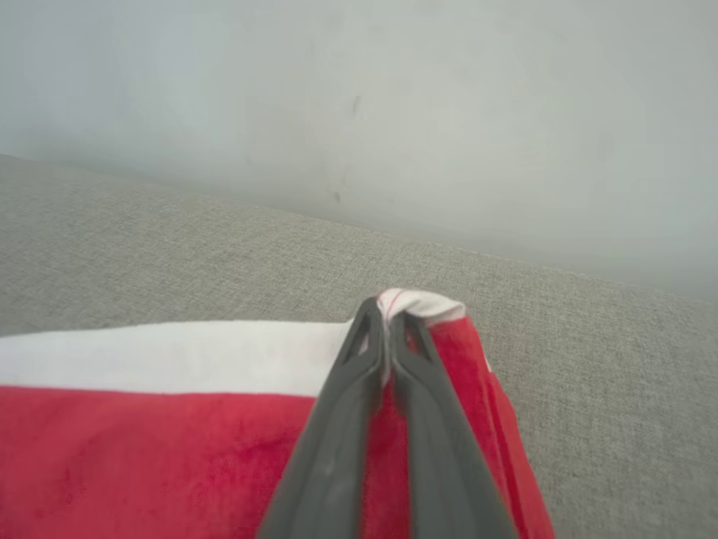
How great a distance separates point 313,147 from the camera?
0.934 ft

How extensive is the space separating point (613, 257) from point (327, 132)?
23.5 cm

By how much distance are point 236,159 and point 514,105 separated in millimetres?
225

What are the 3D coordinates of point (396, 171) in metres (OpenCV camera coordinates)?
(0.028, -0.073, 0.275)

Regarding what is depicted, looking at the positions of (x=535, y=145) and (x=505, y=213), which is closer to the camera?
(x=535, y=145)

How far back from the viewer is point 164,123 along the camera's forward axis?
31.9 cm

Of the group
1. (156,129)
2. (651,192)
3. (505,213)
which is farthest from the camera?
(156,129)

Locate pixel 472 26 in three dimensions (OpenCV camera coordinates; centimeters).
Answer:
(6.0, -13.0, 18.9)

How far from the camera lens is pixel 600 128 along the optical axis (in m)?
0.201

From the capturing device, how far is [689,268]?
0.799 ft

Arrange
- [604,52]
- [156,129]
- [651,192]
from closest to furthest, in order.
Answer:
[604,52]
[651,192]
[156,129]

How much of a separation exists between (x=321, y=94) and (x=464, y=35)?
0.101 meters

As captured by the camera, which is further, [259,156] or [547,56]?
[259,156]

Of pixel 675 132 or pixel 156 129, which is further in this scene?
pixel 156 129

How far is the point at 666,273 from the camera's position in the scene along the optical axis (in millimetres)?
255

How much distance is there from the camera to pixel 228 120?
0.293 m

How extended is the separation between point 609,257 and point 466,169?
133mm

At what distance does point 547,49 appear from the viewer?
0.183 meters

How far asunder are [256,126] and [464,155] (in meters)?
0.158

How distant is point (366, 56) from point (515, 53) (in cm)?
8.7

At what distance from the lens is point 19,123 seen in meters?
0.385

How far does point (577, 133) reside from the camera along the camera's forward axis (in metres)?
0.208

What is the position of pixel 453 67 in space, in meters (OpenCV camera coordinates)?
(0.055, -0.118, 0.207)
